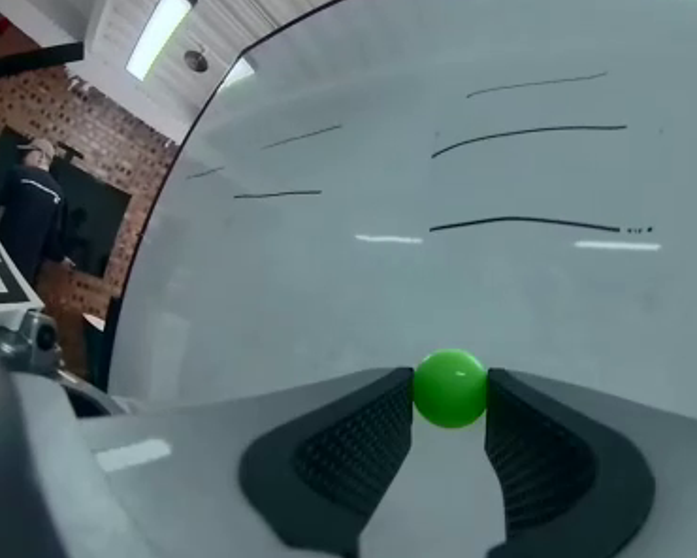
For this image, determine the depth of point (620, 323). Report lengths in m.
Around 0.08 metres.

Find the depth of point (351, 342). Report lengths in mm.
Around 152 millimetres.

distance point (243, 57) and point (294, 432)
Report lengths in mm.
Around 689 millimetres.

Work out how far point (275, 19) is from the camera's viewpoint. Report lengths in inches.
Around 58 inches.

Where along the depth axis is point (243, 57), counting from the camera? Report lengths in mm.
Around 510 millimetres.

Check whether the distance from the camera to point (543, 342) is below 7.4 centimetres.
No.

